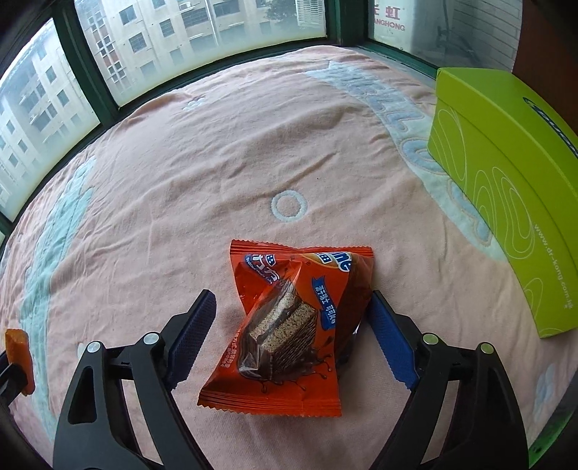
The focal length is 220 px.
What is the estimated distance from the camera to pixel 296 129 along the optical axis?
200 millimetres

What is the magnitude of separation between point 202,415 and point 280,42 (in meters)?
0.66

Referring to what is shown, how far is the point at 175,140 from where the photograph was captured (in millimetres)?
230

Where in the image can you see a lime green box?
[506,174]

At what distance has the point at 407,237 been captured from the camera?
0.13 meters

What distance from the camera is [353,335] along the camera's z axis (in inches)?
4.13

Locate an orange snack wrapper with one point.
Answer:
(289, 333)

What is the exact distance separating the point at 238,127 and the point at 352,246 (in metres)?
0.18

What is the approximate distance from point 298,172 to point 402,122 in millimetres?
139

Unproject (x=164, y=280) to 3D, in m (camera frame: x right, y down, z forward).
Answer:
(-0.090, 0.033, 0.138)

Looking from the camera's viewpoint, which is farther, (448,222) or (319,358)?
(448,222)

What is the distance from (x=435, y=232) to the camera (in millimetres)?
131

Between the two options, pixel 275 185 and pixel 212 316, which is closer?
pixel 212 316

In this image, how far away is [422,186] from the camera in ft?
0.50

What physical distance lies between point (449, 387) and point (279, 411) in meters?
0.10

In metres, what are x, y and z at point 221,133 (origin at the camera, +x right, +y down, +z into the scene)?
(-0.076, -0.109, 0.218)

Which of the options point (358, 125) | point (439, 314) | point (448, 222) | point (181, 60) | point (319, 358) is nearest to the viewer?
point (319, 358)

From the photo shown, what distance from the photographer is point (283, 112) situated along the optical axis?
224mm

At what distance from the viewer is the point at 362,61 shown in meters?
0.32
